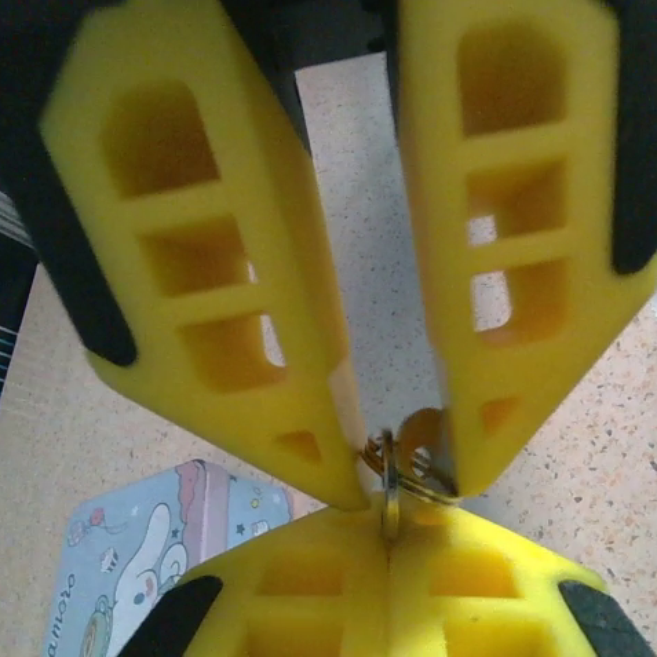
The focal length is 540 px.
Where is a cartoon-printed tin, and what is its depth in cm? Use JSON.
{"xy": [148, 548], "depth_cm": 29.0}
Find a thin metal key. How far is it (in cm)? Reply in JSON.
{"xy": [391, 503], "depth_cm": 7.4}
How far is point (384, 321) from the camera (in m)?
0.366
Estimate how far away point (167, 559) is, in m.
0.278
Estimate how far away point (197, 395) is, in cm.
6.1
